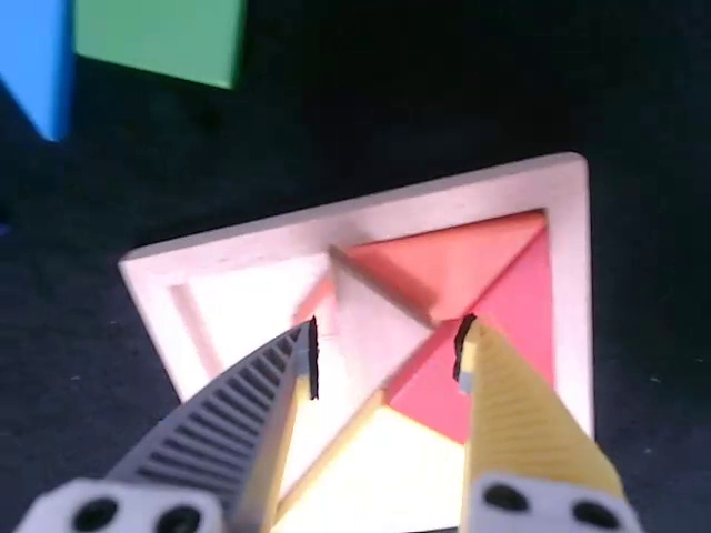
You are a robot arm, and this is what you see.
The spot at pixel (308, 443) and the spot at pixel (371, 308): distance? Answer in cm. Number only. 6.2
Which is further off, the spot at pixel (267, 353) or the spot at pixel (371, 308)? spot at pixel (371, 308)
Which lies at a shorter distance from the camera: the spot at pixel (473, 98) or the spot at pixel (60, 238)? spot at pixel (473, 98)
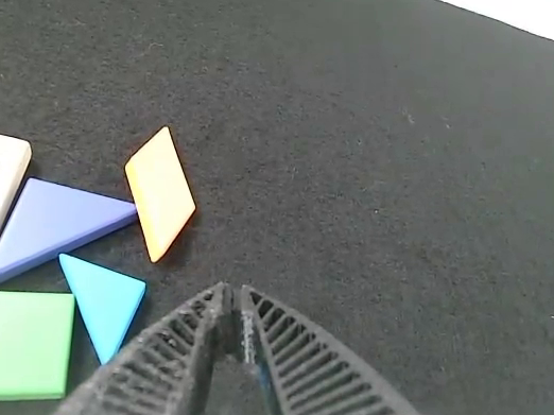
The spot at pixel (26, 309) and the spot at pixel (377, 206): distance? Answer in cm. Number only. 16.5
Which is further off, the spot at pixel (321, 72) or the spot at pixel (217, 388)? spot at pixel (321, 72)
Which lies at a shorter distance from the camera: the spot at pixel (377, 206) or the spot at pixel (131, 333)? spot at pixel (131, 333)
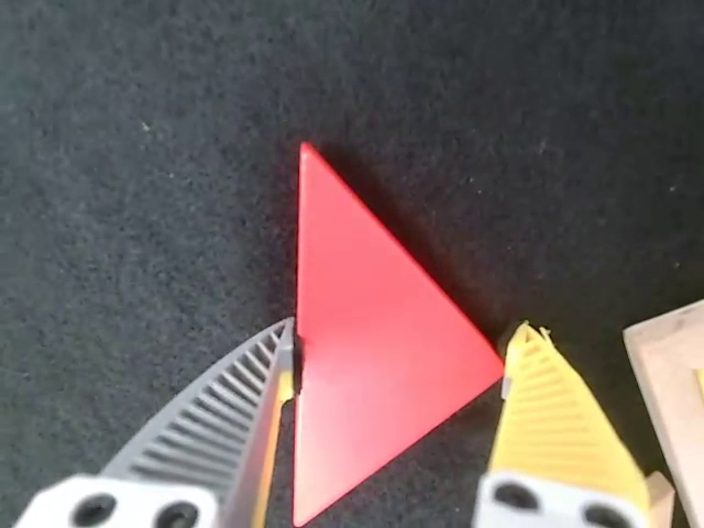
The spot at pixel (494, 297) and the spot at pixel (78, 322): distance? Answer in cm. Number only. 10.3
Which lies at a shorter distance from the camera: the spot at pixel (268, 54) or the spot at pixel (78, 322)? spot at pixel (268, 54)
